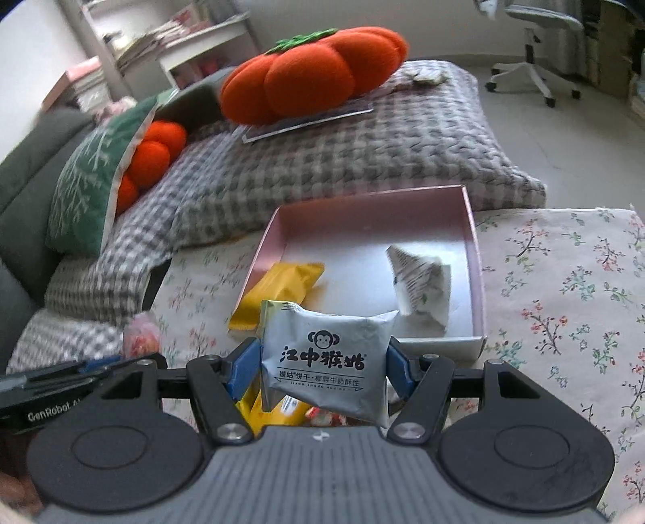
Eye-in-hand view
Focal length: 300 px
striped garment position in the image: can't see any striped garment
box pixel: (470, 226)
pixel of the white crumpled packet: (421, 284)
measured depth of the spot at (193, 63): 1389 millimeters
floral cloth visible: true
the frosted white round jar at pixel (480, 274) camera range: not in frame
